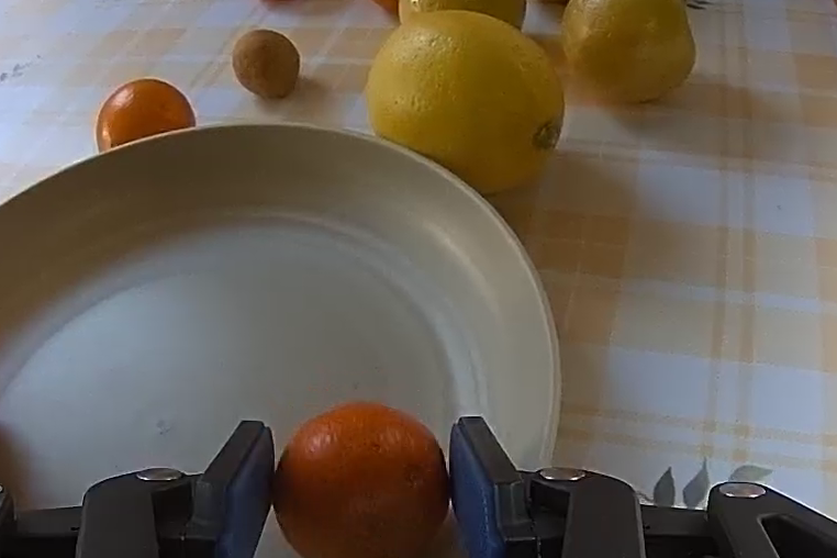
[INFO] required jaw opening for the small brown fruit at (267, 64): 2.6 cm.
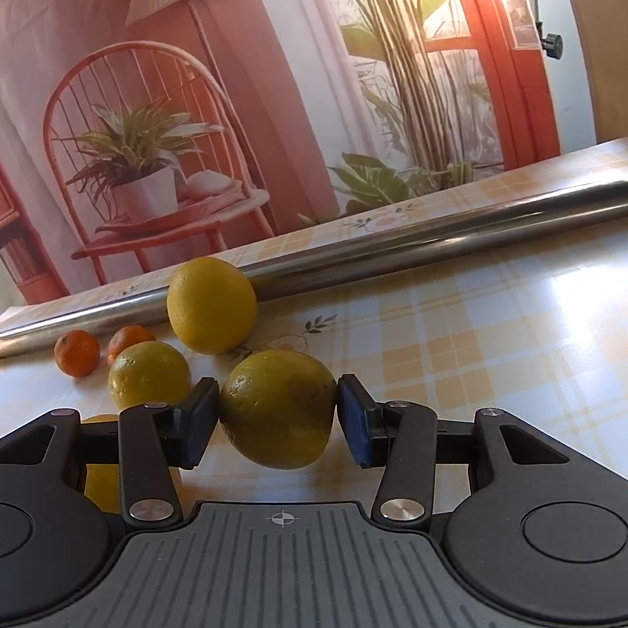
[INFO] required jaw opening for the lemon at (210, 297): 5.4 cm.
